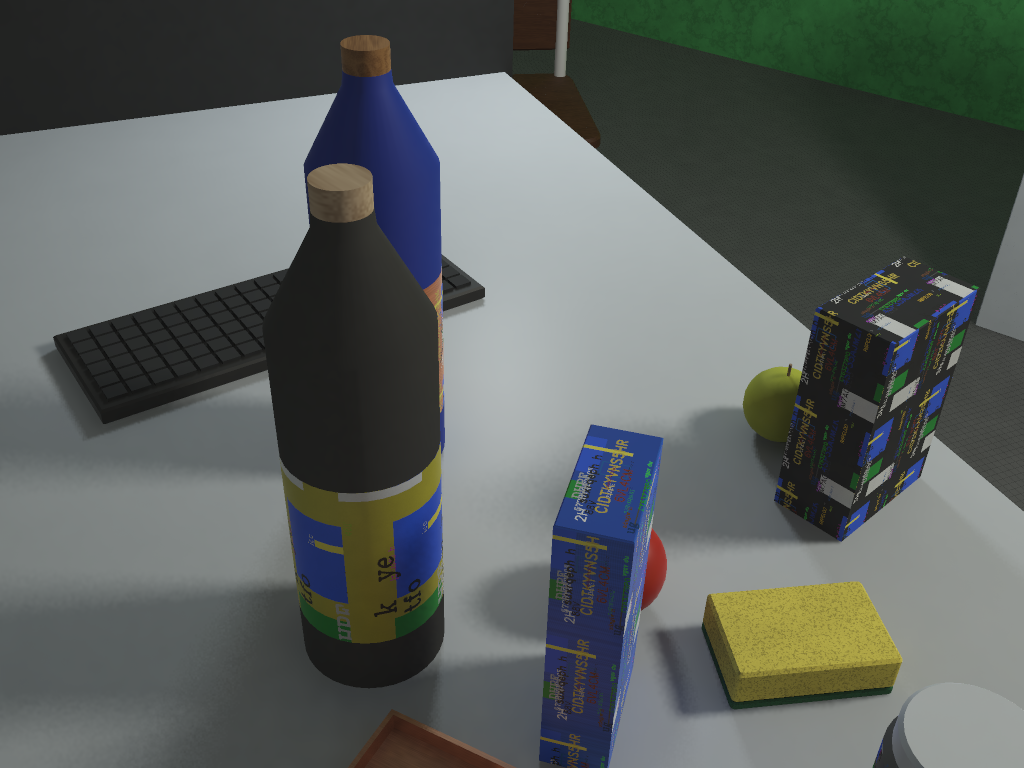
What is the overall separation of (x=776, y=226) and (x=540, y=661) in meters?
2.526

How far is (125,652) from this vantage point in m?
0.662

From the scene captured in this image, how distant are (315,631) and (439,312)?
0.782 ft

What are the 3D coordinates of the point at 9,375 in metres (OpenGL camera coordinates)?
(-0.419, 0.007, -0.896)

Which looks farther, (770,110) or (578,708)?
(770,110)

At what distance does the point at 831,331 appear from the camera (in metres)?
0.690

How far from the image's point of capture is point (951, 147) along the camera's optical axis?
11.443 feet

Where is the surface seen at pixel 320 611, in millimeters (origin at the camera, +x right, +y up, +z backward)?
(-110, -130, -616)

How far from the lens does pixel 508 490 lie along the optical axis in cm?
79.2

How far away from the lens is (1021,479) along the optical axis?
2138mm

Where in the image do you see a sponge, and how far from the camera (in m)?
[799,645], 0.638 m

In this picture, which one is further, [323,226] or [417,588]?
[417,588]

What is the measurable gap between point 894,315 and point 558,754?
1.126ft

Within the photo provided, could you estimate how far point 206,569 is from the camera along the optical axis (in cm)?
72.1

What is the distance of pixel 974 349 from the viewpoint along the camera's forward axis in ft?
8.262

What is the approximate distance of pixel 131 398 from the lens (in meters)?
0.851

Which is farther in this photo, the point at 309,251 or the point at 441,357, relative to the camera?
the point at 441,357

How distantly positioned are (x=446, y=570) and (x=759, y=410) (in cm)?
27.3
